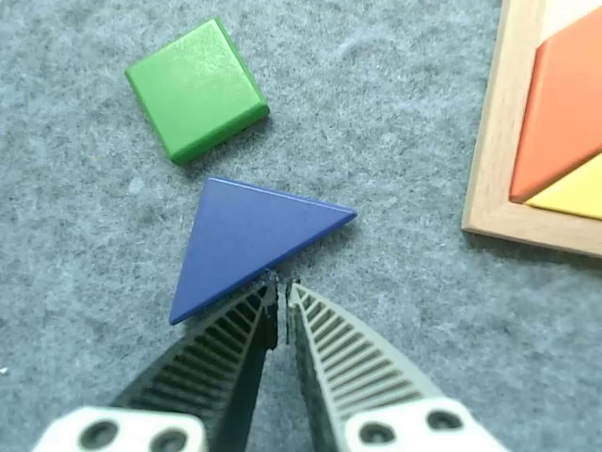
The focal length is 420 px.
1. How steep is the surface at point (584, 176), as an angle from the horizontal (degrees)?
3
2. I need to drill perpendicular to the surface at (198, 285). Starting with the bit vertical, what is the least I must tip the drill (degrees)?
1
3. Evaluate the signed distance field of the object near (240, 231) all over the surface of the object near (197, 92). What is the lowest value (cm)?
1
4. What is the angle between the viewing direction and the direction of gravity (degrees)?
8
